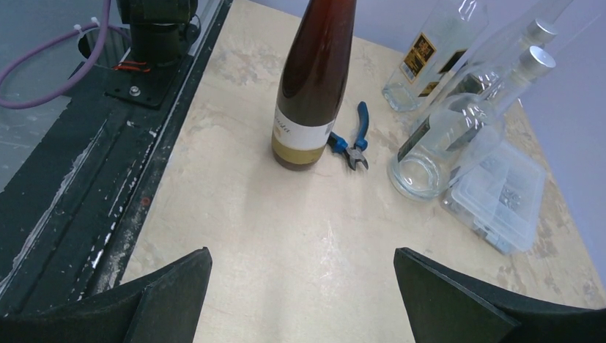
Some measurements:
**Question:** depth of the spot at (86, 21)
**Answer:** 481mm

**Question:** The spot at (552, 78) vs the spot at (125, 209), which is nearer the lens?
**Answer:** the spot at (125, 209)

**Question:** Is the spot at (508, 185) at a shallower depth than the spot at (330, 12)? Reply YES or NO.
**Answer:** NO

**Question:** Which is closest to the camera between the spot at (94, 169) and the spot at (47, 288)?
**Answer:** the spot at (47, 288)

